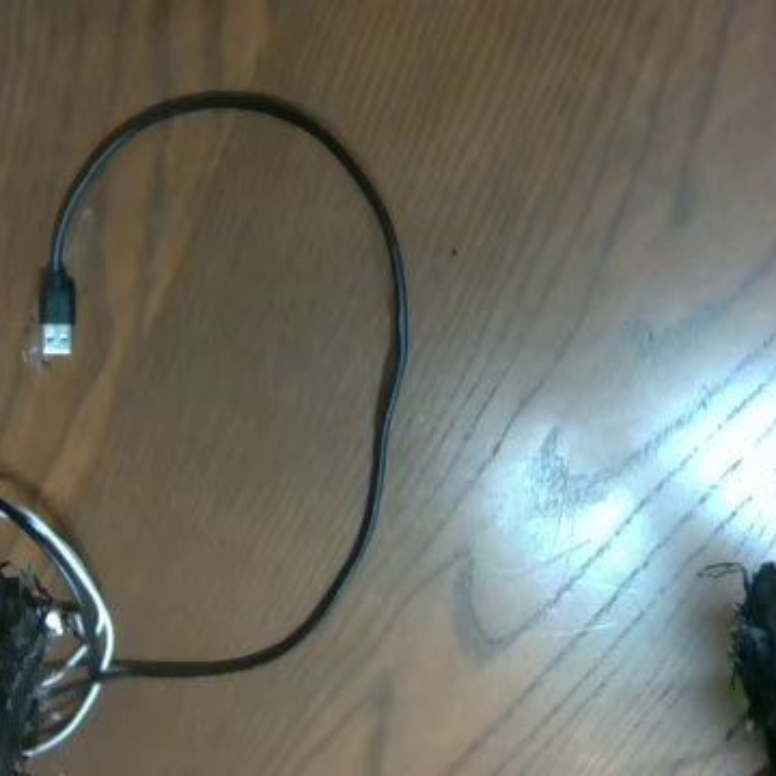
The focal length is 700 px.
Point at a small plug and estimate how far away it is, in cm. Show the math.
Location: (59, 287)
Opposite edges: (57, 272), (57, 354)
Size in the image = 354 − 272 = 82 px
Actual size ≈ 3.7 cm
Distance from the camera = focal length × actual size / size in the image = 700 × 3.7 / 82 = 31.6 cm
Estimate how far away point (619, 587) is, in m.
0.330
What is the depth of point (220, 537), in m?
0.345
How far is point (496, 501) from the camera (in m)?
0.322
